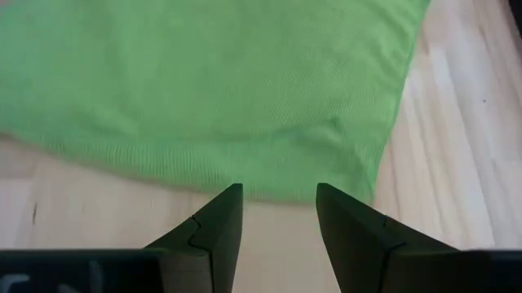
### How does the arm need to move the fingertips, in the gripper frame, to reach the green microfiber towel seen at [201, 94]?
Left by 2.1 inches, then up by 0.9 inches, then forward by 4.1 inches.

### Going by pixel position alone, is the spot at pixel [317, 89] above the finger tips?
Yes.

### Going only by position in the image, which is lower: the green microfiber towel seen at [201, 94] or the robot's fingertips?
The robot's fingertips.

